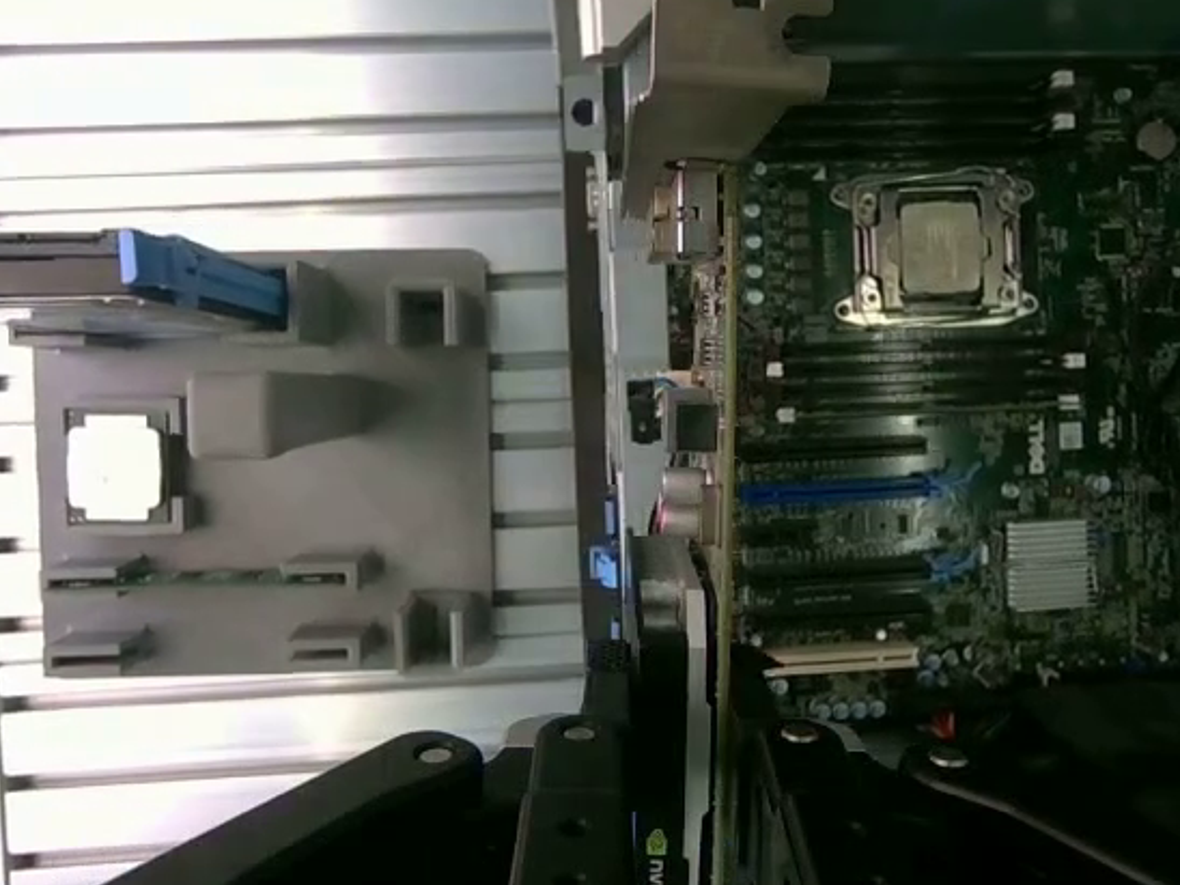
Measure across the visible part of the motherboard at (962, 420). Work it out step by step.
Physical span ≈ 29.4 cm
Opposite edges: (933, 98), (987, 692)
Span in pixels = √((987 − 933)² + (692 − 98)²) = 596 px
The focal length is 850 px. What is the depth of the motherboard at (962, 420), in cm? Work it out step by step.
Distance = focal length × physical span ÷ span in pixels = 850 × 29.4 ÷ 596 = 41.9 cm
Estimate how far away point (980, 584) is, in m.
0.423
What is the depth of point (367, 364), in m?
0.420
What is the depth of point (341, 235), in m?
0.422
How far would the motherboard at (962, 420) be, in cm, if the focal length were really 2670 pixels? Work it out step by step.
Distance = focal length × physical span ÷ span in pixels = 2670 × 29.4 ÷ 596 = 131.7 cm
